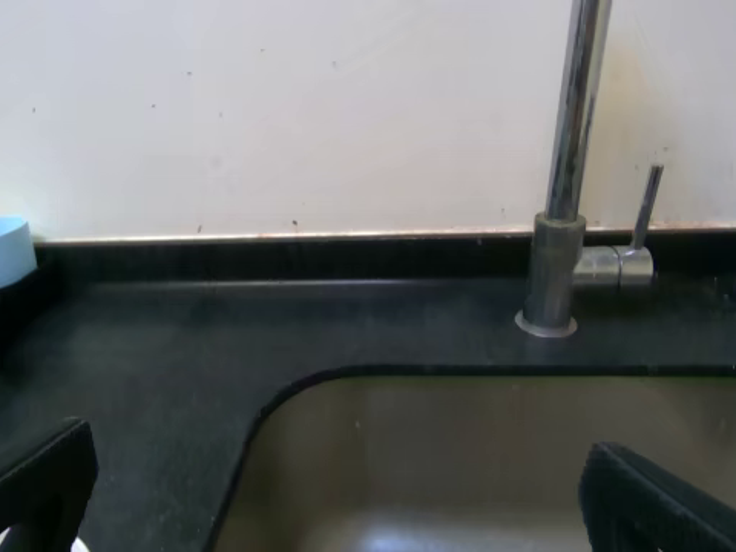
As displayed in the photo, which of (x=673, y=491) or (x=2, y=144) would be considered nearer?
(x=673, y=491)

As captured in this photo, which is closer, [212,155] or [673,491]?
[673,491]

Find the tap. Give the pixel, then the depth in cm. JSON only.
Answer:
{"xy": [571, 169], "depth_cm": 39.6}

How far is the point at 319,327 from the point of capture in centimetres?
43.7

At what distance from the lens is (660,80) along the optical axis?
486 mm

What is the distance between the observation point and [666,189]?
526 mm

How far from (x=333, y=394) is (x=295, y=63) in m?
0.305

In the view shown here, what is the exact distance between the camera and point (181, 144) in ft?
1.613

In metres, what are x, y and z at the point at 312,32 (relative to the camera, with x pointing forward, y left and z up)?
(0.459, 0.052, 0.223)

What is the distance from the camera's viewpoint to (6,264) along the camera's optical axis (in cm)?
44.8

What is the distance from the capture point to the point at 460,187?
20.07 inches

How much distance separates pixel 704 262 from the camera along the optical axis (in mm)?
527

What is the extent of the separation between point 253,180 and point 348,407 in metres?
0.254

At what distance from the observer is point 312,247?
0.500m

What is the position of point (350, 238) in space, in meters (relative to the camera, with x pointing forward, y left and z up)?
(0.498, 0.018, 0.037)

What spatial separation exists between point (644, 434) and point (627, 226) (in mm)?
234

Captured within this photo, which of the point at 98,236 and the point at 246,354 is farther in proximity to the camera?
the point at 98,236

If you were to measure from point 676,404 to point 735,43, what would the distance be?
333mm
